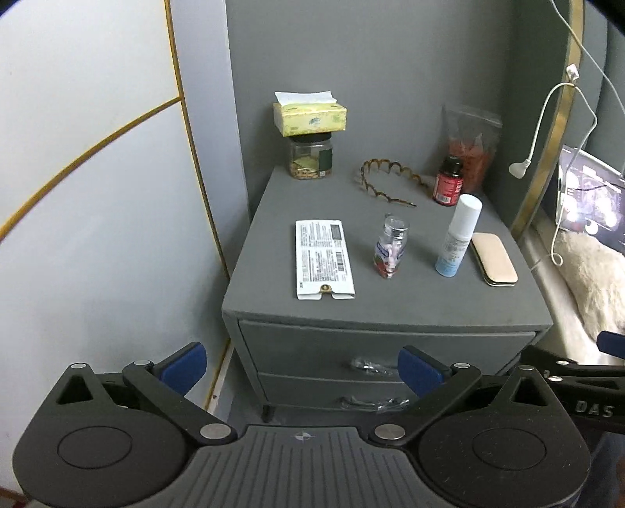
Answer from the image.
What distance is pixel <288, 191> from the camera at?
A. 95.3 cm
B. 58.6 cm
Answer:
B
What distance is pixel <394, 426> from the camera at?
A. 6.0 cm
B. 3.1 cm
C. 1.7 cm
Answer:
A
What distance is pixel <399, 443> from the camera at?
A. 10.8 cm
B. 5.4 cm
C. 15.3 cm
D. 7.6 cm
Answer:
B
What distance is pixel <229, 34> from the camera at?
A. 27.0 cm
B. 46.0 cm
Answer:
B
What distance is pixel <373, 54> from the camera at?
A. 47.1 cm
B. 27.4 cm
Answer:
A
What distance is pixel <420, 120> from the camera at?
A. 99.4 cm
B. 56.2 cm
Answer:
B
